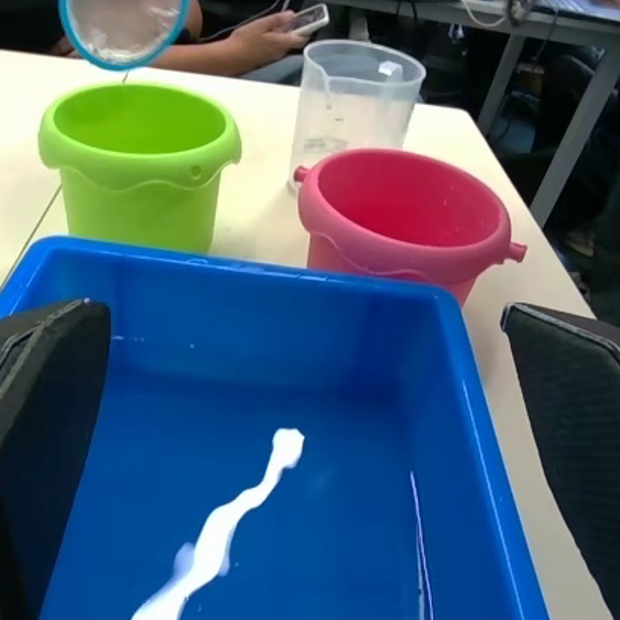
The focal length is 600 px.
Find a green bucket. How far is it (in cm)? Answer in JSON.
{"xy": [134, 202], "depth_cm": 31.2}
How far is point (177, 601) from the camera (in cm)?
19.9
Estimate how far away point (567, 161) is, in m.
1.300
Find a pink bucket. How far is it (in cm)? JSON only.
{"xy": [398, 215], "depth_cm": 37.2}
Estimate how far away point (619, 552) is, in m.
0.070
